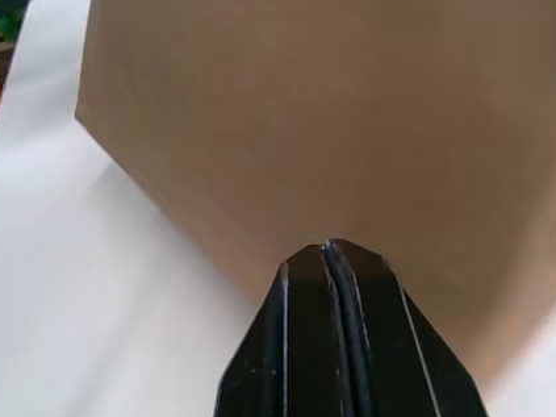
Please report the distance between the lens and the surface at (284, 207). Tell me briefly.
10.8 cm from the camera.
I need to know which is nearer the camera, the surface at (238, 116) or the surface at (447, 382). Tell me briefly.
It's the surface at (447, 382).
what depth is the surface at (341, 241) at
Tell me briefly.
8.0 cm, roughly.
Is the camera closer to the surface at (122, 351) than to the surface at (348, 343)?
no
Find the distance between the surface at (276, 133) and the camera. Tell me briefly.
Roughly 11.1 cm from the viewpoint.
